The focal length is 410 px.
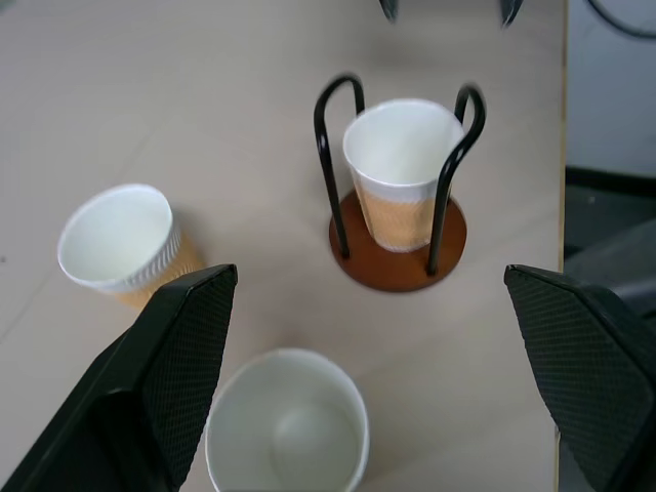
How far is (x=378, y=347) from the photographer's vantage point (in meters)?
0.278

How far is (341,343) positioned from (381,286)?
0.050 m

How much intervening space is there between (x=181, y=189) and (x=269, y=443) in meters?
0.244

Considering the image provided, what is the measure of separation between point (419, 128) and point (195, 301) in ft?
0.710

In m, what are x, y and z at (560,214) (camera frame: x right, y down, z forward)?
(0.179, -0.025, 0.308)

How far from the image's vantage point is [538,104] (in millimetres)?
368

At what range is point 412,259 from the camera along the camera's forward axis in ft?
0.989

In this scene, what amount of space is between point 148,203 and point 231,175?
0.125 m

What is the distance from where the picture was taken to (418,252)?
0.996ft

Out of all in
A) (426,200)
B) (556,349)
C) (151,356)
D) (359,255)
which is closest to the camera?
(151,356)

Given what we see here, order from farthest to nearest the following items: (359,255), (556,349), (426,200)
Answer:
(359,255) → (426,200) → (556,349)

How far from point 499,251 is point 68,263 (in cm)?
28.9

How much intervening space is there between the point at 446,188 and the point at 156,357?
0.615ft

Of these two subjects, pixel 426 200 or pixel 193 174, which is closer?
pixel 426 200

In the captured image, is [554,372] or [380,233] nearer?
[554,372]

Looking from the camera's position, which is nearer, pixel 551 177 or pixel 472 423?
pixel 472 423

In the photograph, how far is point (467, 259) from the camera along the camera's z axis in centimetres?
30.1

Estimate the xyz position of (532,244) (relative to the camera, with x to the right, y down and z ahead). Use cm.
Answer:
(15.2, -0.2, 29.9)

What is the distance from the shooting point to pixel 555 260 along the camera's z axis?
0.289 meters

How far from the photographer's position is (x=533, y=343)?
0.092m

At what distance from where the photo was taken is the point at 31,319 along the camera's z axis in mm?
336

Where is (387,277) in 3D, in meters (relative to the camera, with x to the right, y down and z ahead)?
(0.044, 0.022, 0.297)

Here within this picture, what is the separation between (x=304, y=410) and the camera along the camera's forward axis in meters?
0.260
